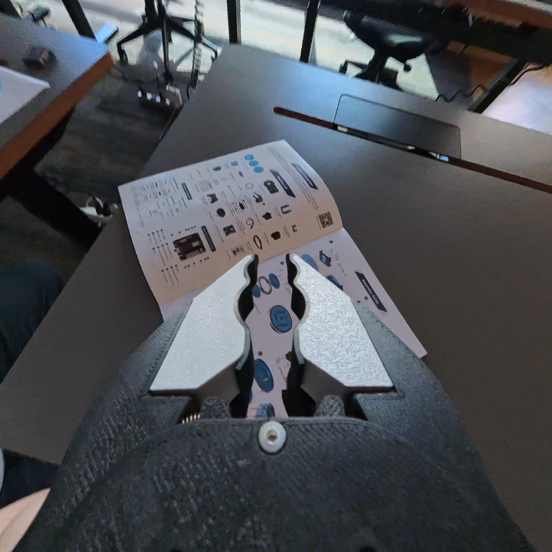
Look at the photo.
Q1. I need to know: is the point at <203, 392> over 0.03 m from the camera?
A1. Yes

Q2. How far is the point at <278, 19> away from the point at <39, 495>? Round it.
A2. 3.01 m

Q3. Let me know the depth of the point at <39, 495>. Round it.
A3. 0.21 m

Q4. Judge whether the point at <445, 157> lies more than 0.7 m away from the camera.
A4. No

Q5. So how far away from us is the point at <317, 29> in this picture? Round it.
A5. 2.01 m

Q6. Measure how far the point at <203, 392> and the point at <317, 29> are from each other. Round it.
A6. 2.94 m

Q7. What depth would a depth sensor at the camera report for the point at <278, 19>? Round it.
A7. 2.00 m

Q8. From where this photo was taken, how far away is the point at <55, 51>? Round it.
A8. 0.55 m

